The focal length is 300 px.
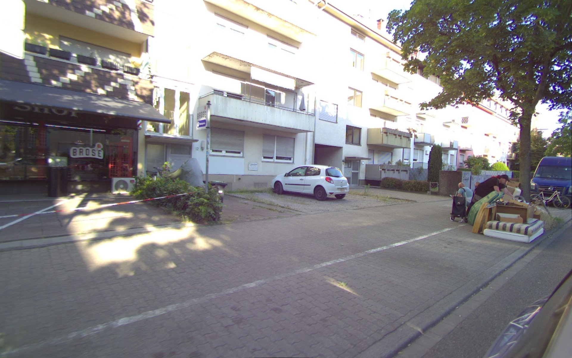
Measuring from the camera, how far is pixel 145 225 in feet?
21.1

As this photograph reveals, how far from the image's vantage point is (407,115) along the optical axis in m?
27.6

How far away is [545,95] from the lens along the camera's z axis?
419 inches

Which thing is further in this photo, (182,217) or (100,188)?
(100,188)

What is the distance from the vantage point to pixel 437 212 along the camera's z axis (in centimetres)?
1020

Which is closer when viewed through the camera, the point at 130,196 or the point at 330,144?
the point at 130,196

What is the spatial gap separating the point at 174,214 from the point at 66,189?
20.5 ft

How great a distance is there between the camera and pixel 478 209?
835cm

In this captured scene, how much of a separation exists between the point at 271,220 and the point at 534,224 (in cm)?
614

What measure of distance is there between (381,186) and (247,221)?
16.8 m

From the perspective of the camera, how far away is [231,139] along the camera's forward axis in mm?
15504

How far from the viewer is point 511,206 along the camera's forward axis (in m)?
7.86

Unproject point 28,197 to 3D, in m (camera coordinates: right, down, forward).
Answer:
(-8.12, 0.66, 9.45)

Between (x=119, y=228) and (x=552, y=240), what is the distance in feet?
31.8

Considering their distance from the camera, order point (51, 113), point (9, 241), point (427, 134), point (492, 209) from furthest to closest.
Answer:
point (427, 134) > point (51, 113) > point (492, 209) > point (9, 241)

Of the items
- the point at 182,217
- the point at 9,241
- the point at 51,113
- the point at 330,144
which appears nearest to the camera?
the point at 9,241

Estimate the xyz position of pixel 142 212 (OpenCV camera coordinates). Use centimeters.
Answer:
(-369, 94, 783)

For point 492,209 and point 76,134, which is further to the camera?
point 76,134

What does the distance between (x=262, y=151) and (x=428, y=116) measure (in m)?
22.0

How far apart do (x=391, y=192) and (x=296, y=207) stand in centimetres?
1010

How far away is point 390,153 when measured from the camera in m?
26.2

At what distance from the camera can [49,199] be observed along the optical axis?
919 cm

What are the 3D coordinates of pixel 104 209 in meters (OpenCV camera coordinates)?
(-4.77, 0.89, 7.96)
